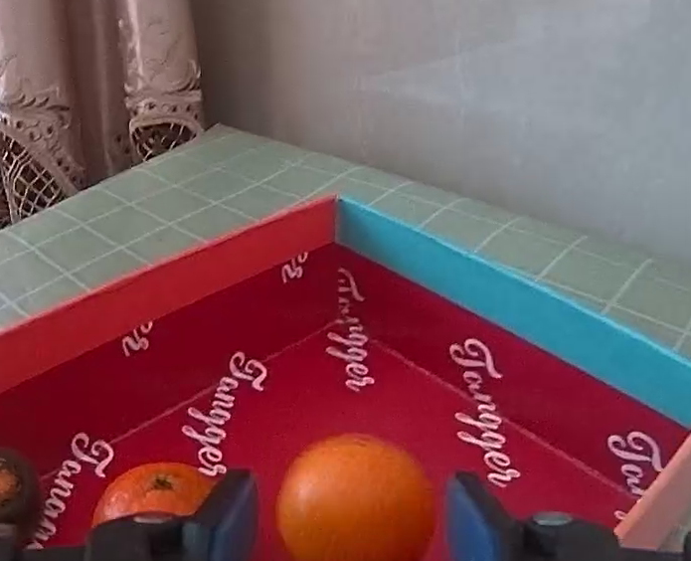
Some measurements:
For the spot at pixel (34, 446) versus the spot at pixel (268, 325), closer to the camera is the spot at pixel (34, 446).
By my estimate, the spot at pixel (170, 495) is 18.8 cm from the camera.
The photo places the spot at pixel (293, 13) at a depth of 52.1 cm.
The z-distance from the camera to the spot at pixel (150, 368) is 26.5 cm.
